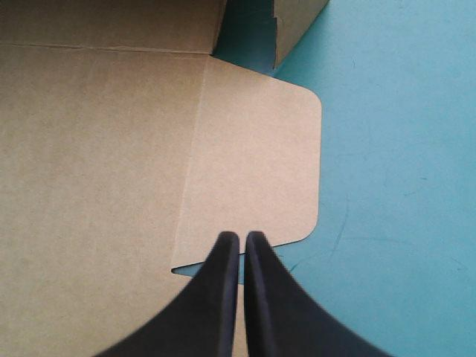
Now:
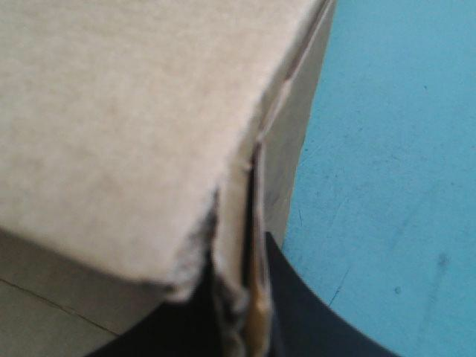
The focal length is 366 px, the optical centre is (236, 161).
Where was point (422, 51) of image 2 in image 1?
out of view
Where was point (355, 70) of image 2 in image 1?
out of view
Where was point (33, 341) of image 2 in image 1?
[50, 70]
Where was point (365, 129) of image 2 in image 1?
out of view
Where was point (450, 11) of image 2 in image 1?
out of view
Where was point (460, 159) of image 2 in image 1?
out of view
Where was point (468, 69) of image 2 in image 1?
out of view
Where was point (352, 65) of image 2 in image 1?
out of view
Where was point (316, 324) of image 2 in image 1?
on the gripper
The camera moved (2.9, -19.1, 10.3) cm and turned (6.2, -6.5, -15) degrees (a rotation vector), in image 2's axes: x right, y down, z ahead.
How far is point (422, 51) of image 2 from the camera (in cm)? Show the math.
In image 1: out of view, so can't triangulate
Depth by eye: about 33.2 cm
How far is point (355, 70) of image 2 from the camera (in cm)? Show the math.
In image 1: out of view, so can't triangulate
Depth by eye: about 32.8 cm
